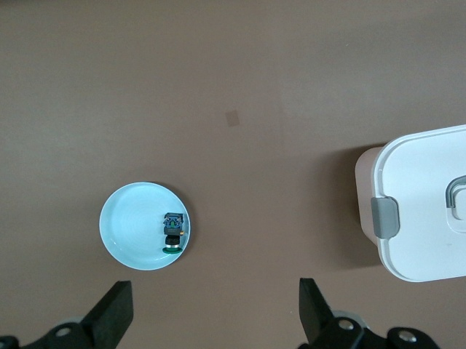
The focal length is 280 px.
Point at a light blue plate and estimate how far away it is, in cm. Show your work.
Position in the image: (128, 225)
Opposite edges: (99, 226), (190, 226)
Apparent size = 190 - 99 = 91 px
Real size ~ 18.4 cm
Distance = focal length * real size / apparent size = 280 * 18.4 / 91 = 56.6 cm
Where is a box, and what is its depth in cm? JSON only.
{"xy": [421, 211], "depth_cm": 42.2}
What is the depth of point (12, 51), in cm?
54.5
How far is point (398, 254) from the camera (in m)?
0.435
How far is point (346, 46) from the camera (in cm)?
54.3
